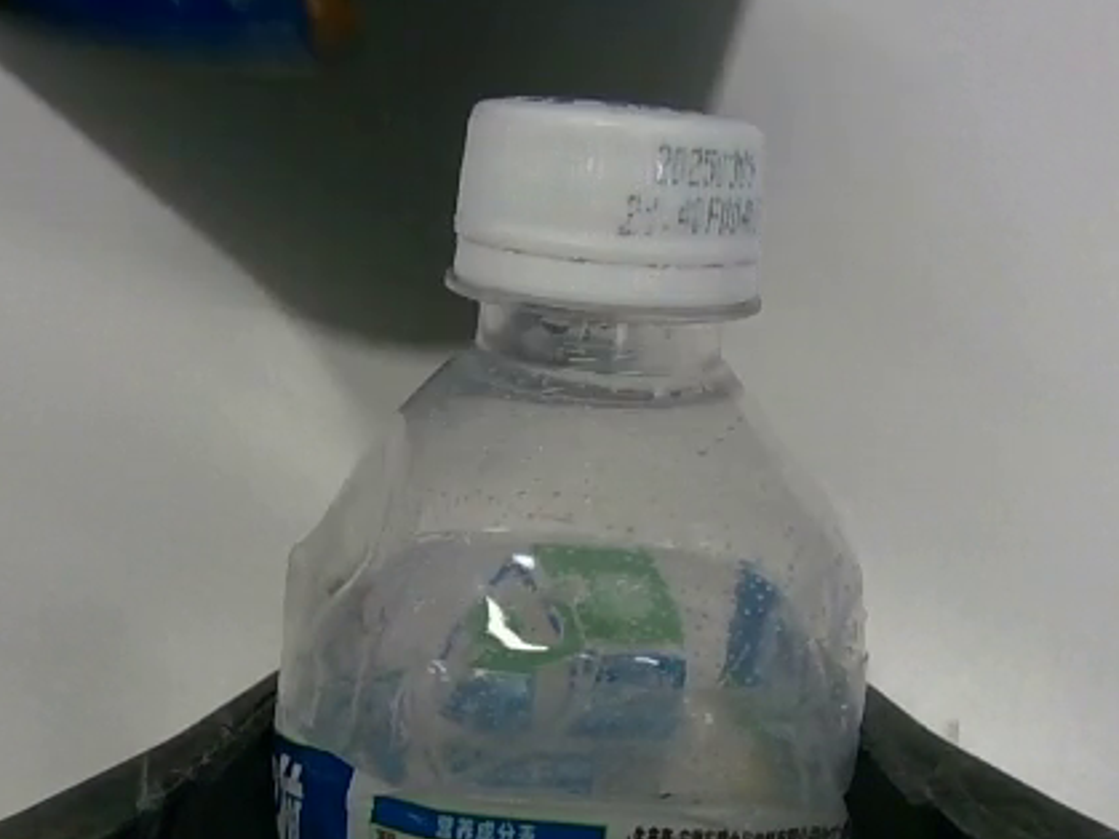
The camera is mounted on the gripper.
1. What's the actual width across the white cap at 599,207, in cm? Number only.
1.8
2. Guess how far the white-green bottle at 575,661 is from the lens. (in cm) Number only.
8.9
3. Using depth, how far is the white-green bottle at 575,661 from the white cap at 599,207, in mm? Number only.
40
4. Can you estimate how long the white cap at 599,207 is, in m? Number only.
0.028
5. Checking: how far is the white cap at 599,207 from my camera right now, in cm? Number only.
9.3
